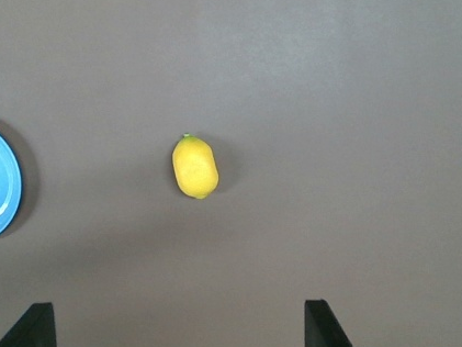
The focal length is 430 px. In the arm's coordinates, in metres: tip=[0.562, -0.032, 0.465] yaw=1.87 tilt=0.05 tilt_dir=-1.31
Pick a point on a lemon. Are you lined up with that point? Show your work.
Lemon: at (196, 166)
Spot straight below the gripper: (213, 161)
Gap right in the picture ≈ -0.020 m
Gap up in the picture ≈ -0.004 m
Picture right, in the arm's axes = (cos(yaw), sin(yaw)) = (cos(1.87), sin(1.87)) = (-0.295, 0.956)
Picture up, in the arm's axes = (-sin(yaw), cos(yaw)) = (-0.956, -0.295)
Move = gap right * picture right + gap up * picture up = -0.020 * (-0.295, 0.956) + (-0.004) * (-0.956, -0.295) = (0.010, -0.018) m
Target = tip + move = (0.562, -0.032) + (0.010, -0.018) = (0.572, -0.050) m
Distance to move = sqrt(0.010^2 + (-0.018)^2) = 0.021 m
Lined up (within 0.02 m)? 0.021 >= 0.02, so no
